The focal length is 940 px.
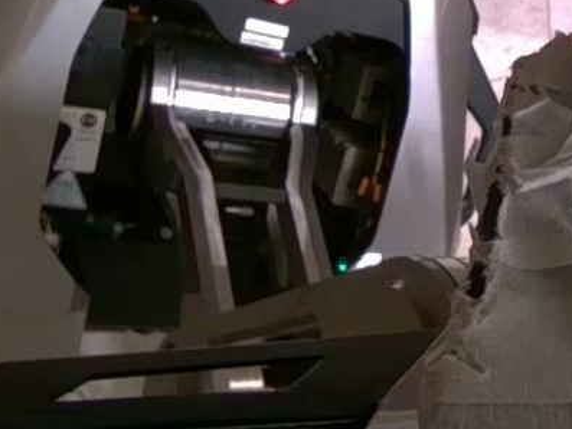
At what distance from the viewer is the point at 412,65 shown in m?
0.883

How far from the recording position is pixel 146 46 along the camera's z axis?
86.8 centimetres

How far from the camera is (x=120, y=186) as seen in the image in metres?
0.898

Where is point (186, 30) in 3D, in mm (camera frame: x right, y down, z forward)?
(-84, -165, 873)

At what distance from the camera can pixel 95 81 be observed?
842 mm

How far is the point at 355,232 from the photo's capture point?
0.936 m

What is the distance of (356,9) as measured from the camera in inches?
33.36

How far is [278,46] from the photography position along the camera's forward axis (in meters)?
0.844

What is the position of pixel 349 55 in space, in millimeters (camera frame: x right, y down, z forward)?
(62, -153, 905)

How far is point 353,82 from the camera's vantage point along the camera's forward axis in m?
0.917

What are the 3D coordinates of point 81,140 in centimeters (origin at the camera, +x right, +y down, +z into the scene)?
(-16.6, -6.6, 85.8)

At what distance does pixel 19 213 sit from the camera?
842 mm
